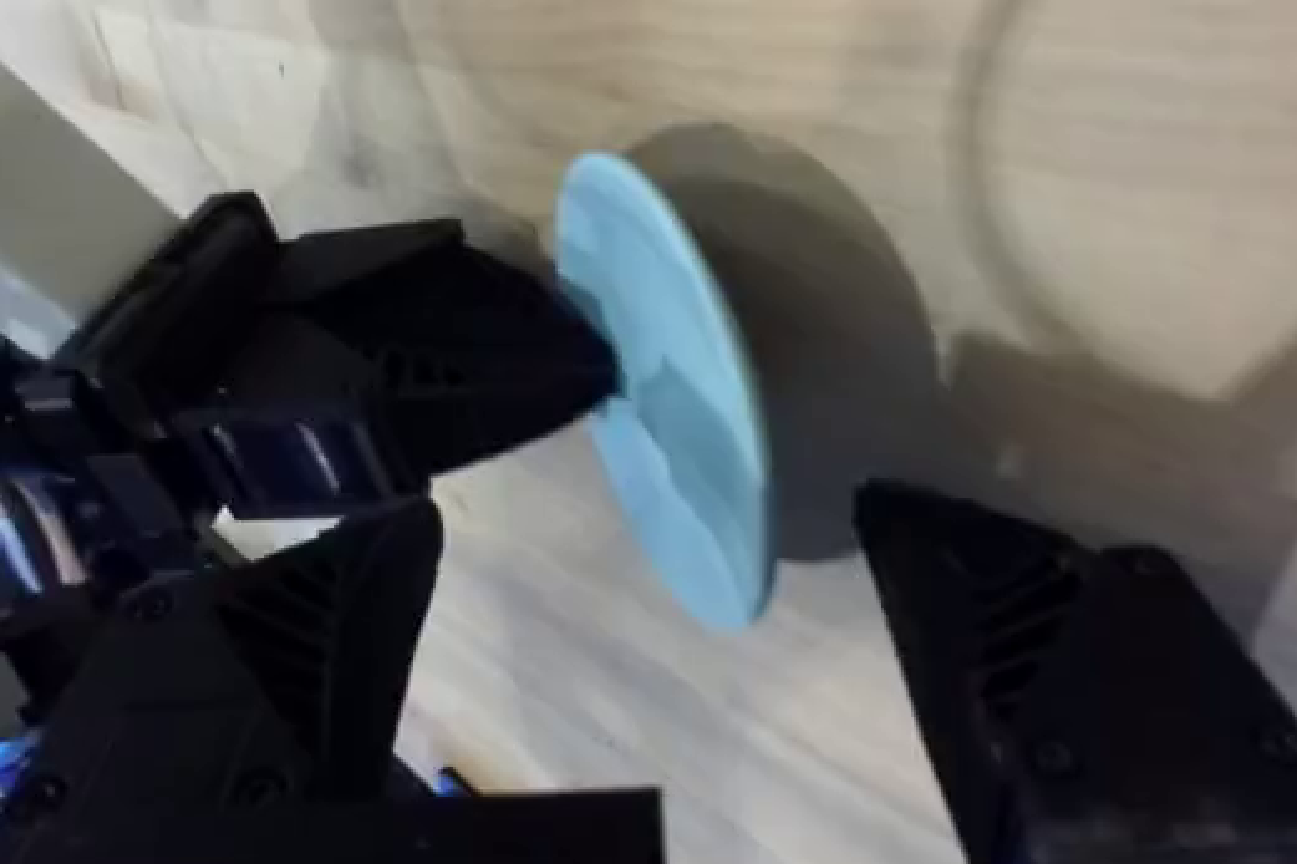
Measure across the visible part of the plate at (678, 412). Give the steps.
True span ≈ 10.7 cm
Opposite edges: (610, 155), (729, 629)
Span in pixels = √((729 − 610)² + (629 − 155)²) = 489 px
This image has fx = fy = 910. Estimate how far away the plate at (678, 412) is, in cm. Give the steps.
Distance from the camera = focal length × true span / span in pixels = 910 × 10.7 / 489 = 19.9 cm
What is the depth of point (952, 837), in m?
0.244
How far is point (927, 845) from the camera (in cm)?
25.2
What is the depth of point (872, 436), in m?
0.209
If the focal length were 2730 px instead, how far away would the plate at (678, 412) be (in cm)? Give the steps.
Distance from the camera = focal length × true span / span in pixels = 2730 × 10.7 / 489 = 59.7 cm
